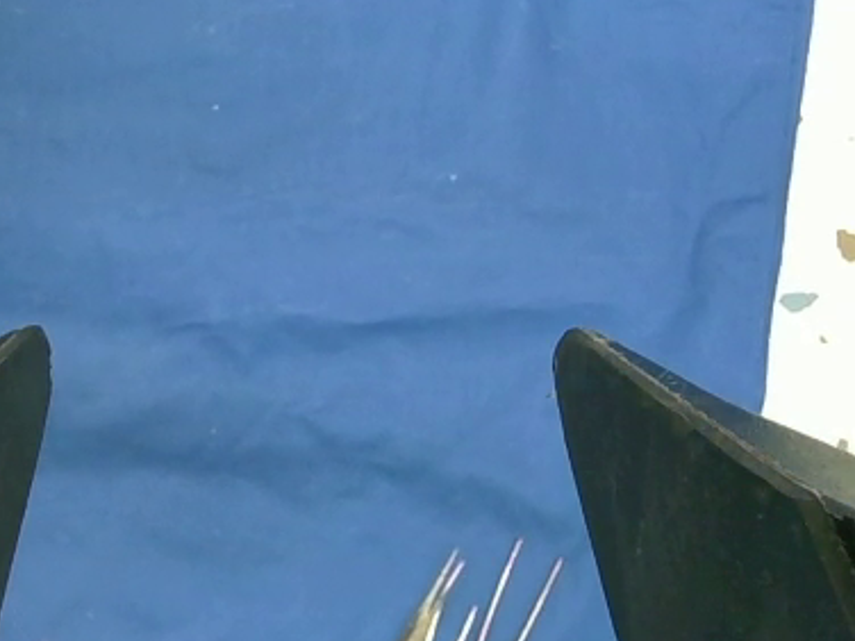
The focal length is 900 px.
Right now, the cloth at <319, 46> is 12.2in from the gripper tips.
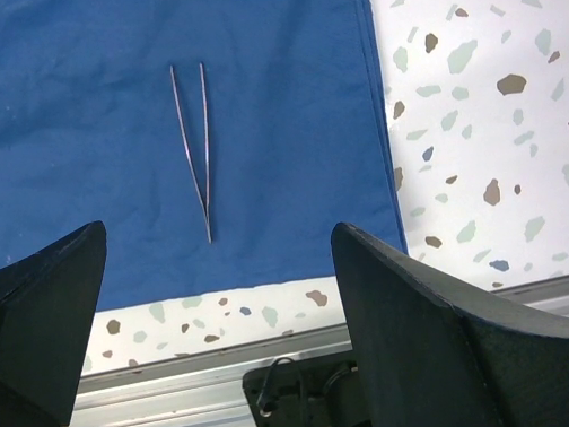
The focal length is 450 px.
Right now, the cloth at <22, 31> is 9.2in from the gripper tips.
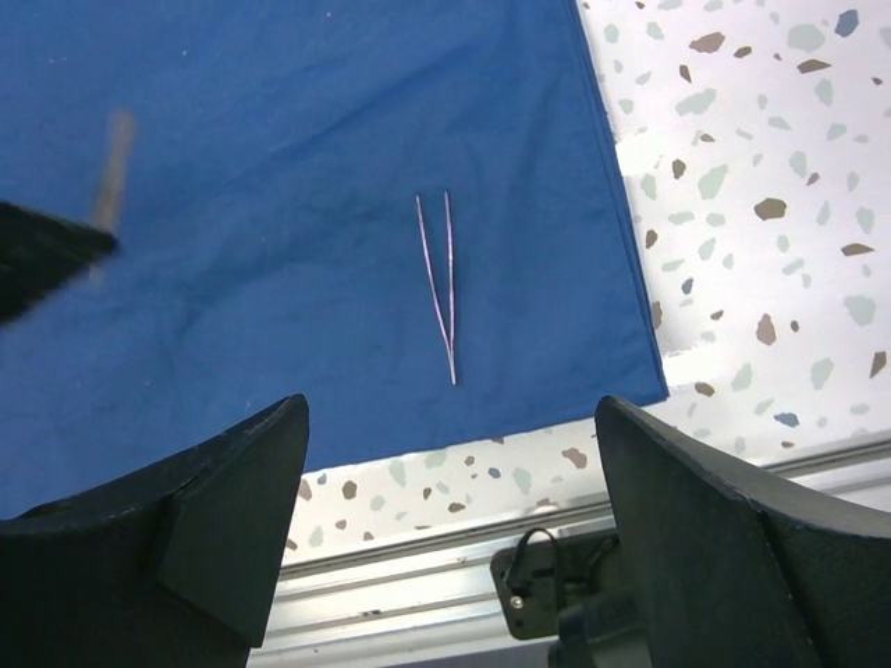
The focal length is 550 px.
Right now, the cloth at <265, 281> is 12.2in from the gripper tips.
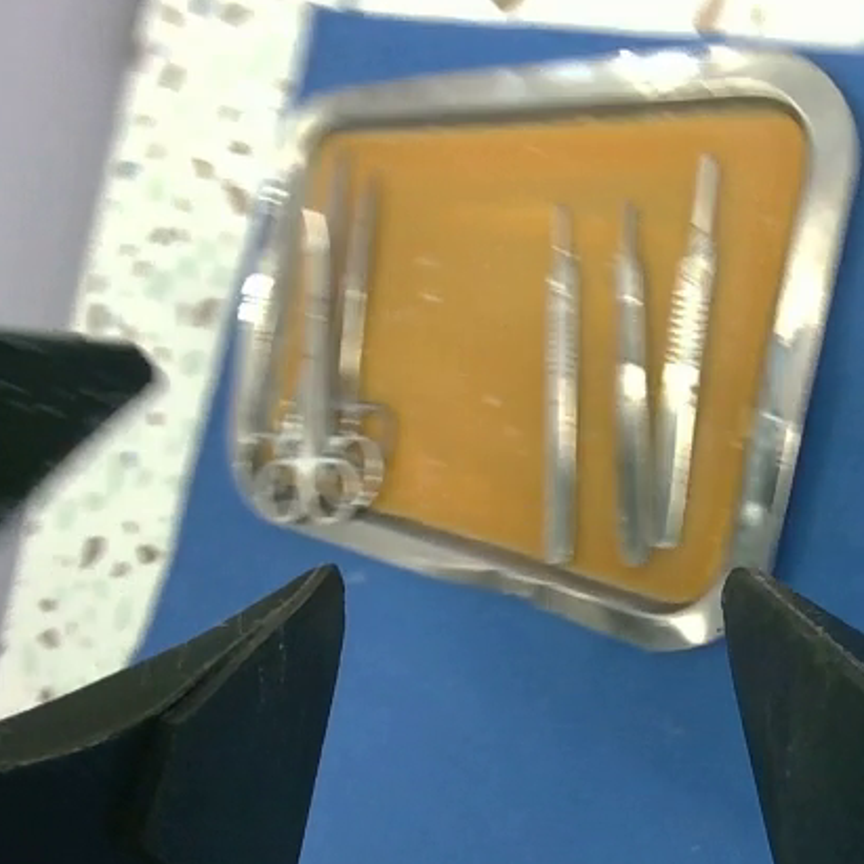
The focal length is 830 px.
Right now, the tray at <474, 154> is 8.7in from the gripper tips.
